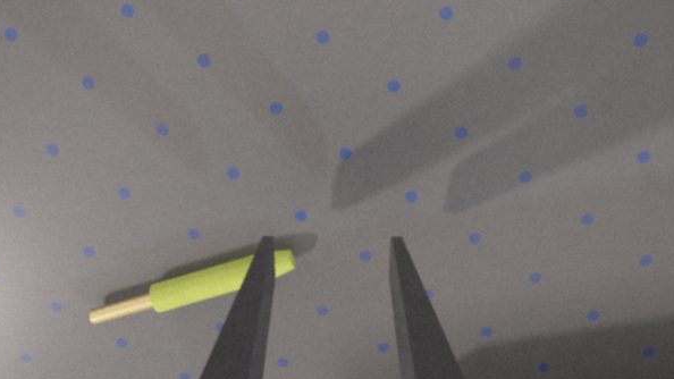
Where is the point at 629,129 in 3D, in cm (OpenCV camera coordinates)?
(6.7, -1.4, 14.4)

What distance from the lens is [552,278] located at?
0.517 feet

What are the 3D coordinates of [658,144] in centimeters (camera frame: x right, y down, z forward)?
(7.4, -1.0, 14.5)

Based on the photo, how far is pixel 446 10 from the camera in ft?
0.444

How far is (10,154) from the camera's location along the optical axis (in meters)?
0.148

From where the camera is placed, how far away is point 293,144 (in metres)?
0.146

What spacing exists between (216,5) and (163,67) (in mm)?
18

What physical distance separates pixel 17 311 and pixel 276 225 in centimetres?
7.3

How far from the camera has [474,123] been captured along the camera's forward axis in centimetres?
14.4

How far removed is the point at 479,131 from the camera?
0.145 m

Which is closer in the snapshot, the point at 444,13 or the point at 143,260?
the point at 444,13

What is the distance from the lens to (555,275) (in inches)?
6.19

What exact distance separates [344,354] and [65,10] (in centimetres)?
10.7

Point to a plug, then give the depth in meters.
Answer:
(188, 288), 0.152 meters

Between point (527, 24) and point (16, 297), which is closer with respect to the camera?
point (527, 24)

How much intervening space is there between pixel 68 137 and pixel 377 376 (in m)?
0.099

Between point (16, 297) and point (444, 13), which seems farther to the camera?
point (16, 297)

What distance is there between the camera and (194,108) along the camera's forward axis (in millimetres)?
144
